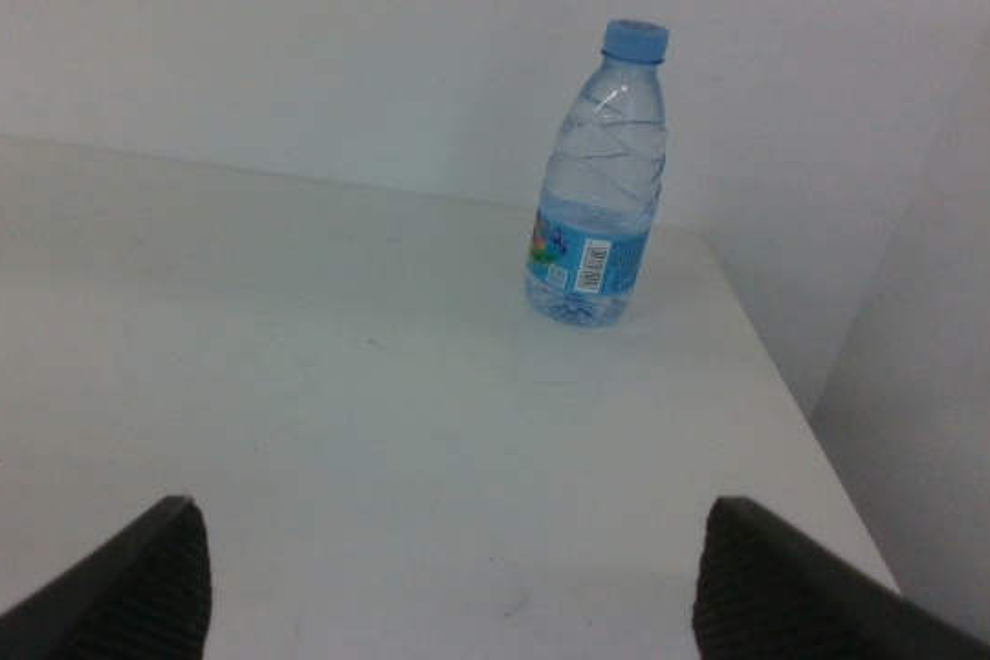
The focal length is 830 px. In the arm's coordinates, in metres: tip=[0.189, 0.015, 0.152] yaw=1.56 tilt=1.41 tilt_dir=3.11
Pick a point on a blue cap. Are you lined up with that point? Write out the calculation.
Blue cap: at (633, 39)
Spot straight below the gripper: below the picture
Error right in the picture ≈ 0.101 m
Error up in the picture ≈ 0.351 m
Picture right, in the arm's axes = (cos(yaw), sin(yaw)) = (cos(1.56), sin(1.56)) = (0.011, 1.000)
Picture up, in the arm's axes = (-sin(yaw), cos(yaw)) = (-1.000, 0.011)
Move = error right * picture right + error up * picture up = 0.101 * (0.011, 1.000) + 0.351 * (-1.000, 0.011) = (-0.350, 0.105) m
New position = tip + move = (0.189, 0.015) + (-0.350, 0.105) = (-0.161, 0.120) m
Length of the move = sqrt((-0.350)^2 + 0.105^2) = 0.365 m
Lined up (within 0.02 m)? 0.365 >= 0.02, so no
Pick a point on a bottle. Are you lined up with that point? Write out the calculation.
Bottle: at (602, 182)
Spot straight below the gripper: below the picture
Error right in the picture ≈ 0.099 m
Error up in the picture ≈ 0.340 m
Picture right, in the arm's axes = (cos(yaw), sin(yaw)) = (cos(1.56), sin(1.56)) = (0.011, 1.000)
Picture up, in the arm's axes = (-sin(yaw), cos(yaw)) = (-1.000, 0.011)
Move = error right * picture right + error up * picture up = 0.099 * (0.011, 1.000) + 0.340 * (-1.000, 0.011) = (-0.339, 0.103) m
New position = tip + move = (0.189, 0.015) + (-0.339, 0.103) = (-0.150, 0.118) m
Length of the move = sqrt((-0.339)^2 + 0.103^2) = 0.354 m
Lined up (within 0.02 m)? 0.354 >= 0.02, so no
